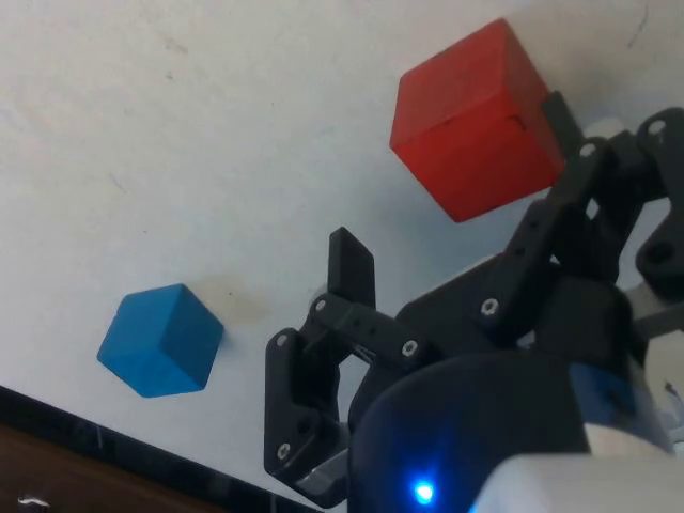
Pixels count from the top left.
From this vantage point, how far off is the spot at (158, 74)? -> It's about 29.6 cm away.
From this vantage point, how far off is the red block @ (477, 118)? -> It's about 23.0 cm away.
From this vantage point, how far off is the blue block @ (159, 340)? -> It's about 38.3 cm away.
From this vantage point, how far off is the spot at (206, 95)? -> It's about 30.1 cm away.
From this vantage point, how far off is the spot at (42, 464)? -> It's about 76.7 cm away.
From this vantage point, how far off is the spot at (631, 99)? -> It's about 27.3 cm away.
